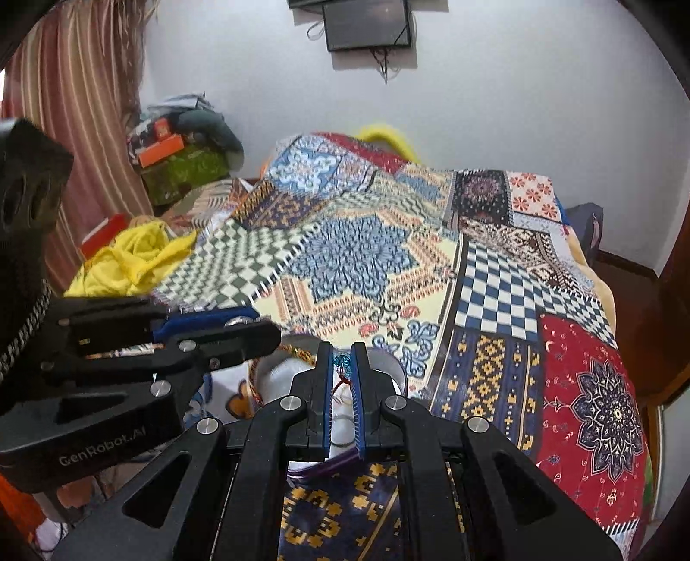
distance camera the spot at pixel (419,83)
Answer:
Seen from the camera, the spot at pixel (419,83) lies at a depth of 36.2 in.
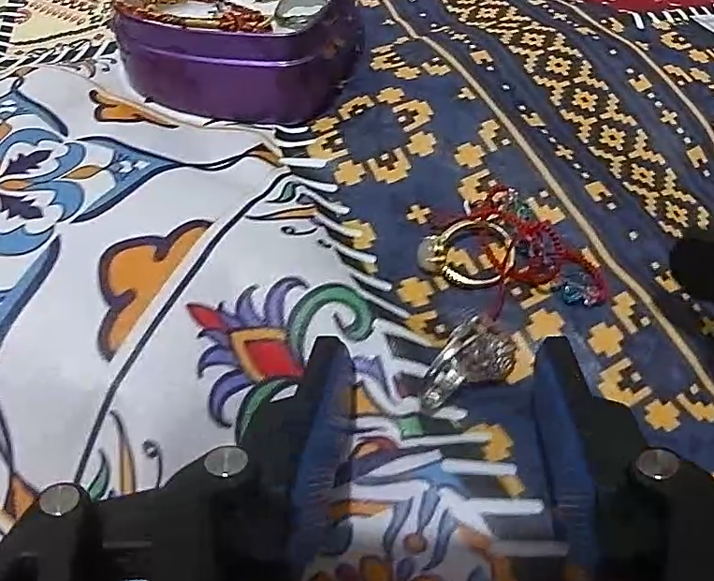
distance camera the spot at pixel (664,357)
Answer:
Seen from the camera, the spot at pixel (664,357) lies at a depth of 5.1 in.
